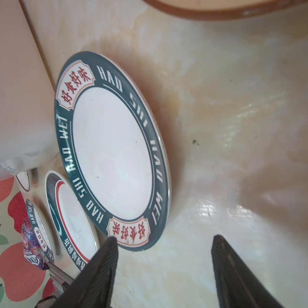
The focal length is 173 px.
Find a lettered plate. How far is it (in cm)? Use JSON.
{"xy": [113, 149], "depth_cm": 17.0}
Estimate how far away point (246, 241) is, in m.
0.112
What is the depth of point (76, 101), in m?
0.183
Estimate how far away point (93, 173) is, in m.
0.207
